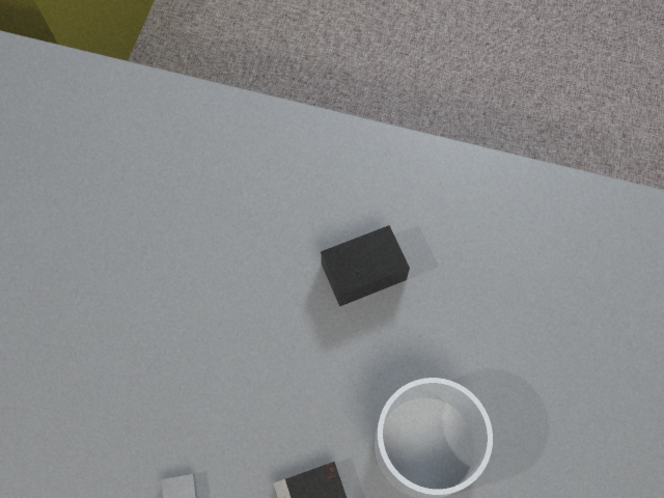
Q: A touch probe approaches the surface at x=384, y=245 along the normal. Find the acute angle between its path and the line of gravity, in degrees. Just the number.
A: 0
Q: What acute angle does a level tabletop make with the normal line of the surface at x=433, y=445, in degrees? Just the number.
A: 90
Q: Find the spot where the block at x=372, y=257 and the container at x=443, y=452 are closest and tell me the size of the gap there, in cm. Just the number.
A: 8.7
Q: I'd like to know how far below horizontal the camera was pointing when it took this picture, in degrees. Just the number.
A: 69
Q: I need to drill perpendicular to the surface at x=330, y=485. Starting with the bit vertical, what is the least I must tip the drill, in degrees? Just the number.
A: 0
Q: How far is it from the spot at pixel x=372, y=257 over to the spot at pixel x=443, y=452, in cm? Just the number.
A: 15.9
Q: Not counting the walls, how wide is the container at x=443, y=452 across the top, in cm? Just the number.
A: 7.3
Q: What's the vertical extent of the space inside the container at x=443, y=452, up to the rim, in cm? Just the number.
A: 5.4
